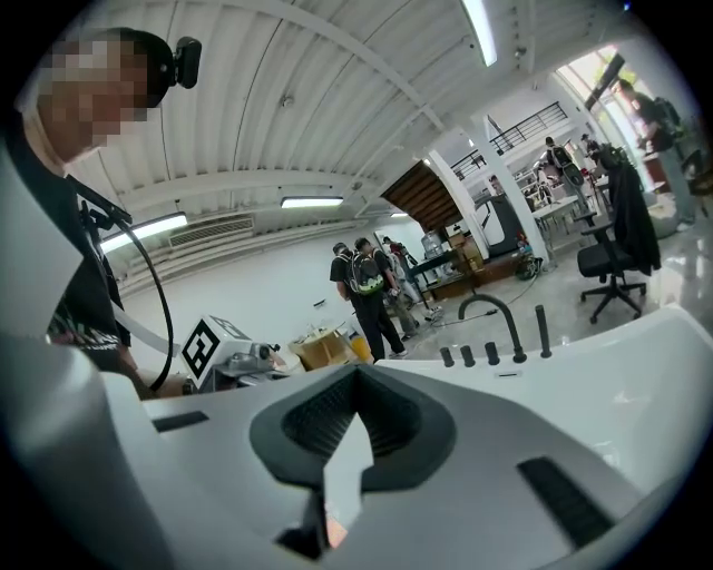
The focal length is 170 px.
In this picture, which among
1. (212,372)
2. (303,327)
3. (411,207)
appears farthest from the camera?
(411,207)

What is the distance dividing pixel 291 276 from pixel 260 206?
1.410 meters

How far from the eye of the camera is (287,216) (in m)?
2.825

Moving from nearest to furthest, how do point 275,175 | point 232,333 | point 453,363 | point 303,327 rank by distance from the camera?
point 232,333
point 453,363
point 275,175
point 303,327

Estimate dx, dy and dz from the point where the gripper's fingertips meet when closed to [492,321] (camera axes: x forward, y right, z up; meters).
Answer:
(1.343, 1.449, -0.345)

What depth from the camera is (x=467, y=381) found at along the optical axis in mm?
506

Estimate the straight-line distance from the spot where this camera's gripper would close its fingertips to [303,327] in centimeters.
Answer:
308.4

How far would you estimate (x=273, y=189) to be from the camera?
2.031 meters

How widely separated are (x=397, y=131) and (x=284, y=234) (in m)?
2.351

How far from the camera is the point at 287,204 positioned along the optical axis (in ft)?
6.623

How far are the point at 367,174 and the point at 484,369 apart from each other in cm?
323.9

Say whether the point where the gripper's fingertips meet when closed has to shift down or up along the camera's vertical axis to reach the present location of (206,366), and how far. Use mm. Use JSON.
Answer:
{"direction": "down", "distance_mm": 28}

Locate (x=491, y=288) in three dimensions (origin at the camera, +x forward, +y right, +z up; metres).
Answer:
(2.110, 2.045, -0.086)

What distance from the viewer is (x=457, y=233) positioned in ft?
10.041

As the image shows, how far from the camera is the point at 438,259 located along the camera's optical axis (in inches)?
95.26

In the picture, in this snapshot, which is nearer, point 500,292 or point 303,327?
point 500,292

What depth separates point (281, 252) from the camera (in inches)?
122.75

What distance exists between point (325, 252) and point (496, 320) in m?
3.268

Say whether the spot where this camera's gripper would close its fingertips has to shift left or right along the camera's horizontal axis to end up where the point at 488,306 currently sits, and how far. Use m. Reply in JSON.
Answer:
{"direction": "right", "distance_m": 1.649}

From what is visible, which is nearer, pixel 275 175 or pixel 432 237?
pixel 275 175

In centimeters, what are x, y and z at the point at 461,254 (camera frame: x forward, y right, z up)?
(244.2, 173.0, 46.7)

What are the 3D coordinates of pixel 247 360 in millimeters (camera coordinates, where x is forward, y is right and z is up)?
(157, -117, -85)

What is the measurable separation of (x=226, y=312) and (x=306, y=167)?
2.514m

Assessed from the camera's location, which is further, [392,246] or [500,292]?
[392,246]

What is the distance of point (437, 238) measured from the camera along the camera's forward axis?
3.577 m

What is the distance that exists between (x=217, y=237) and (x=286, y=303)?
5.147 ft

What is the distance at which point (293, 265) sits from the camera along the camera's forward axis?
3191mm
